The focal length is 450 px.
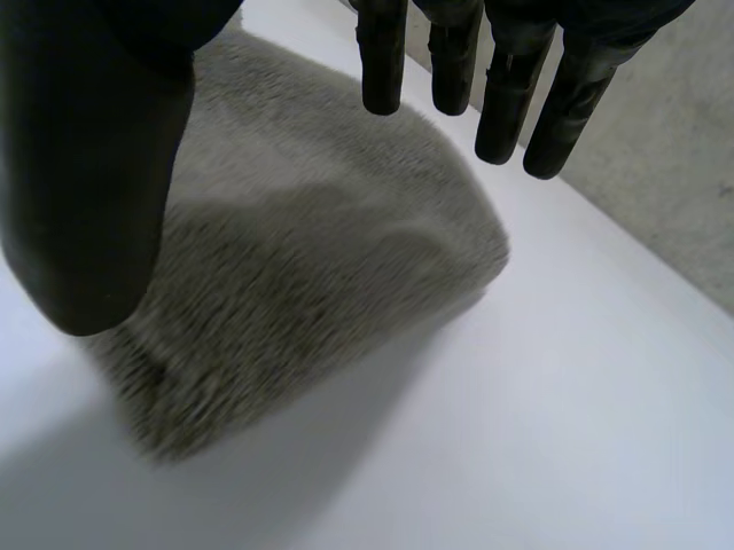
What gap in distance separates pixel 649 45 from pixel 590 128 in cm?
10.8

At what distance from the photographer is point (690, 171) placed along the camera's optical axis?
54.6 centimetres

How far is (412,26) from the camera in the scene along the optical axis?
66.6 cm

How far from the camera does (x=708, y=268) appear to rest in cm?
56.8

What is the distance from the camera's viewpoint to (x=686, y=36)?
1.670ft

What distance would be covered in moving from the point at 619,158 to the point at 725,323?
0.770ft

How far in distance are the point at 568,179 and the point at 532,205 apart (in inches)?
6.16

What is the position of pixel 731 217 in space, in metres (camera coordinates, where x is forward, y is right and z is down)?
(0.539, 0.444, -0.065)

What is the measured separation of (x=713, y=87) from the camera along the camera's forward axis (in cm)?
51.1

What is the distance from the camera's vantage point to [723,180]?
1.746 ft

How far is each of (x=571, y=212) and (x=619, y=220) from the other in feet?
0.350

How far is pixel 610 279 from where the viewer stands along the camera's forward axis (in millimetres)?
455

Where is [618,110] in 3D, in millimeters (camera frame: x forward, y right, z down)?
(565, 323, -203)

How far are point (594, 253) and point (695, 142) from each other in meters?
0.206

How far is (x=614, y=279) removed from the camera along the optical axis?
45.9 centimetres

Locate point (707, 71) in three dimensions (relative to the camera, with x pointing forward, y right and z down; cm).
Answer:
(51.0, 39.2, -22.8)

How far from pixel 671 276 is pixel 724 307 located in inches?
3.44

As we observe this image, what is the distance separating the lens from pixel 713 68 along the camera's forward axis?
506 millimetres
